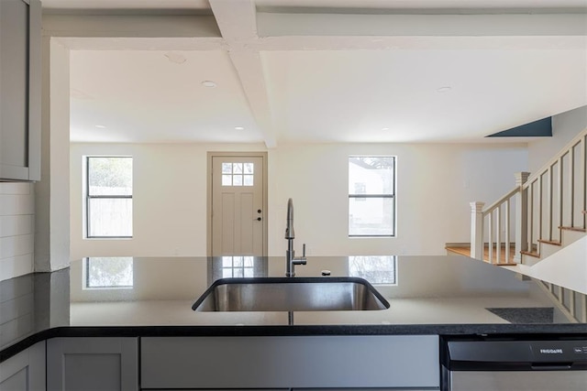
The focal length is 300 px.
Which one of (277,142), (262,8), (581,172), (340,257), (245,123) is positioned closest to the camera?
(262,8)

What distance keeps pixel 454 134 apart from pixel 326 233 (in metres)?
2.34

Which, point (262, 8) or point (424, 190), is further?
point (424, 190)

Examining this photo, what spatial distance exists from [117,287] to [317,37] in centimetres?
137

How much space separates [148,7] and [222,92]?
1182 mm

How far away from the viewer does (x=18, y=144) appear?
1.04 m

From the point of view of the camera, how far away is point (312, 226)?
488cm

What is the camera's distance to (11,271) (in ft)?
4.08

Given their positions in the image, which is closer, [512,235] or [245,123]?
[245,123]

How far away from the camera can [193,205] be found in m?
4.87

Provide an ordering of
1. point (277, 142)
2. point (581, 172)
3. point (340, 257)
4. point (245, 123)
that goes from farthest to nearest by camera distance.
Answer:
1. point (277, 142)
2. point (245, 123)
3. point (581, 172)
4. point (340, 257)

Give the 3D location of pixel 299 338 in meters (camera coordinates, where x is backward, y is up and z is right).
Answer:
(-0.82, -0.39, 0.02)

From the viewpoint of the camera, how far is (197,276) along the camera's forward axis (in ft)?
4.36

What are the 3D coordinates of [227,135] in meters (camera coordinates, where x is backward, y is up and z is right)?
(-4.19, 0.85, -0.92)

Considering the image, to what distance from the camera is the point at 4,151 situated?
99 cm

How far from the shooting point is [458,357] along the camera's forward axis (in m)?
0.80

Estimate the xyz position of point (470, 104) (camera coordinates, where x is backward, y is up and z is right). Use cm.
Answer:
(-284, 86, 169)

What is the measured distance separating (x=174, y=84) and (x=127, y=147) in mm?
3012

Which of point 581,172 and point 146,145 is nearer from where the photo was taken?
point 581,172

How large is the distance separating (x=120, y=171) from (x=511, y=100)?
17.4 ft

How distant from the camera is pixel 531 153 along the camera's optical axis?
4711mm

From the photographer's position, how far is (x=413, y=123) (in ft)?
11.6

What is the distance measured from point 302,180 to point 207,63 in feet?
10.0
